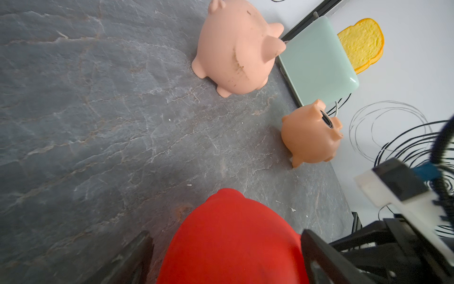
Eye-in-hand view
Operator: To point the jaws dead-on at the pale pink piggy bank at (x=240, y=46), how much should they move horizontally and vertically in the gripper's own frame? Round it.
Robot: 2 centimeters to the right, then 10 centimeters up
